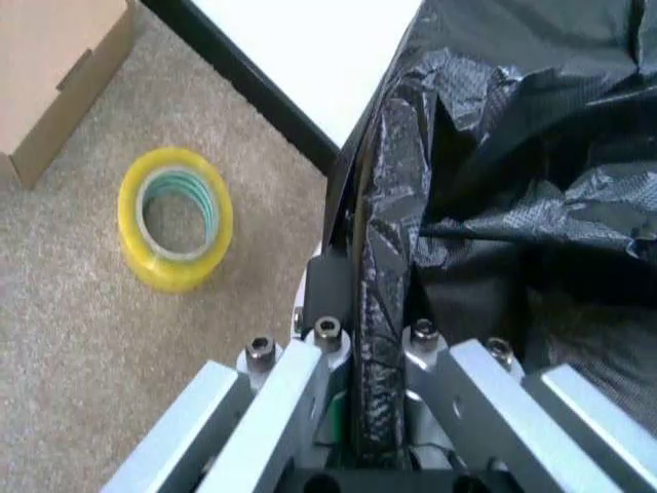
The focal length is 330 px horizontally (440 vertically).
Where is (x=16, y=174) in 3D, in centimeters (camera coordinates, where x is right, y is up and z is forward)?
(-29.8, 5.4, 31.8)

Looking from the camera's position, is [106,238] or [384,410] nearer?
[384,410]

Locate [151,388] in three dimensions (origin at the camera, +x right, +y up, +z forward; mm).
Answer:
(-189, -113, 357)

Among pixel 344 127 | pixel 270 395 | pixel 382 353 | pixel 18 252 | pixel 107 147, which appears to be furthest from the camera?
pixel 344 127

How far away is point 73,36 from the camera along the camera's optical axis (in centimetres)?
34.0

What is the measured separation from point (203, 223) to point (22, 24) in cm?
22.2

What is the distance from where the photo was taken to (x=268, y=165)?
0.506 meters

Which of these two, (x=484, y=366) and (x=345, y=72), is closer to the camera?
(x=484, y=366)

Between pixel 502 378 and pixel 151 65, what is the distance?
1.666ft

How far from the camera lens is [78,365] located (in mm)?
331

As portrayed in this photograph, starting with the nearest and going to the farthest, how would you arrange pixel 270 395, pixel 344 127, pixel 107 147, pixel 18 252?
pixel 270 395 < pixel 18 252 < pixel 107 147 < pixel 344 127

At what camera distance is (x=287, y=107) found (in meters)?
0.490

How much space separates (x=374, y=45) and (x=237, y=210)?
23.9cm

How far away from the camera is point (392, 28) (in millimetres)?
369

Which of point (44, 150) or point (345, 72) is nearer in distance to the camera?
point (44, 150)

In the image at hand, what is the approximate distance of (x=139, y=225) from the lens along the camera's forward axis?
1.163 feet

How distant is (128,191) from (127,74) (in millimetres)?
145

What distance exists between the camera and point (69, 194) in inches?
14.26

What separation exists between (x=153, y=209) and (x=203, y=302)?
0.345 feet

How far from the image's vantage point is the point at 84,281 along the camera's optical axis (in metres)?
0.351

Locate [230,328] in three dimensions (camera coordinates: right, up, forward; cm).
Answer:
(-12.0, -7.5, 41.7)

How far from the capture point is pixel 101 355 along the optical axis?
0.342m

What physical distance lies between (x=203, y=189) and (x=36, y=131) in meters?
0.160
